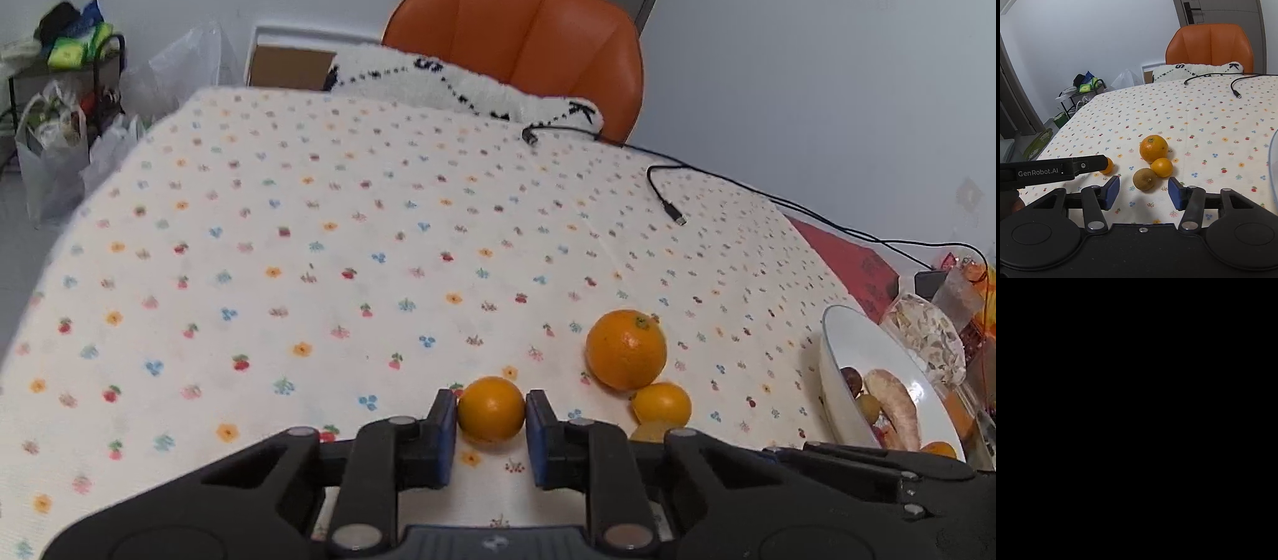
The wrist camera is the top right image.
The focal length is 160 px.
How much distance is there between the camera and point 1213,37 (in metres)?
0.643

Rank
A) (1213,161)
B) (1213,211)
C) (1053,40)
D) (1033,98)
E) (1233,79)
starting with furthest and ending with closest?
1. (1033,98)
2. (1053,40)
3. (1233,79)
4. (1213,161)
5. (1213,211)

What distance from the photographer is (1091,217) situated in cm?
6.1

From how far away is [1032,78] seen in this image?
2.007 metres

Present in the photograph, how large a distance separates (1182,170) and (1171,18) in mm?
1585

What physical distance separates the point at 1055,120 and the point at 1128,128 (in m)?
2.006

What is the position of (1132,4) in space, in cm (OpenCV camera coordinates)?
(-7.5, -133.5, 116.8)

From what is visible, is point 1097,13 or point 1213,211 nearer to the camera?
point 1213,211

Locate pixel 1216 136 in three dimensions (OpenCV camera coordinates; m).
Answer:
(0.117, -0.003, 0.221)

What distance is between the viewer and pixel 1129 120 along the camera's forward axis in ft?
1.085

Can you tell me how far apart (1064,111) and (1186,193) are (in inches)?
89.03

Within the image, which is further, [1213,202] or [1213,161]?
[1213,161]

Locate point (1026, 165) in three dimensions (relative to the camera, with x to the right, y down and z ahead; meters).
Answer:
(-0.090, 0.021, 0.104)

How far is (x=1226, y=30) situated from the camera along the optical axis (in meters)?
0.572

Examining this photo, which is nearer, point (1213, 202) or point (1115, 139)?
point (1213, 202)

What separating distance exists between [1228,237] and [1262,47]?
185.5cm

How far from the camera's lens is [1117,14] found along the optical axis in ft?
4.153

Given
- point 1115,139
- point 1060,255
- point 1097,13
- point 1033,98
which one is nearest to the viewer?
point 1060,255

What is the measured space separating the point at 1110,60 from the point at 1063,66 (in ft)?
2.352

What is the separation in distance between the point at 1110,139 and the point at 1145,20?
1530 millimetres

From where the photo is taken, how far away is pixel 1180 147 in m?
0.228

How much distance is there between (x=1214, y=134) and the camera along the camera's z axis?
0.226 meters

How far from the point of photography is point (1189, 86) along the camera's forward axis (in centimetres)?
38.9
